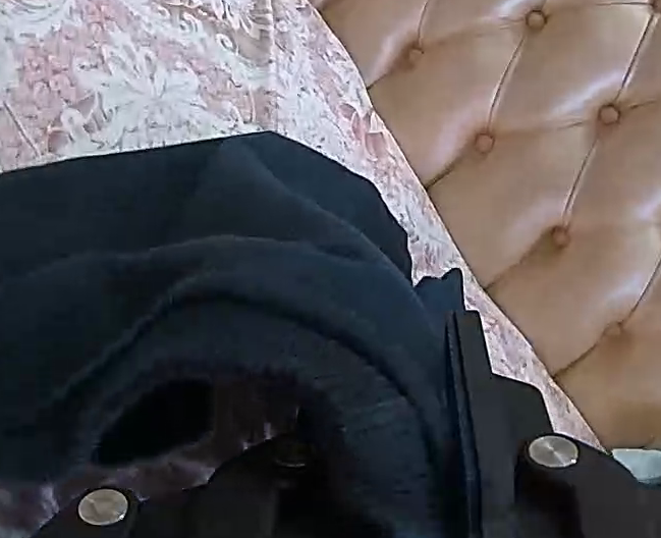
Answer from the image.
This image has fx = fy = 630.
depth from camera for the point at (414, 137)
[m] 0.708
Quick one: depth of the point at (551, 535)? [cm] 7.4
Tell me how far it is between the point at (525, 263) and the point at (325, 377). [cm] 61.8
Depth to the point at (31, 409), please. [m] 0.126
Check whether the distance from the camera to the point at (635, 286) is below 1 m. Yes.
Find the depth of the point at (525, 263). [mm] 672
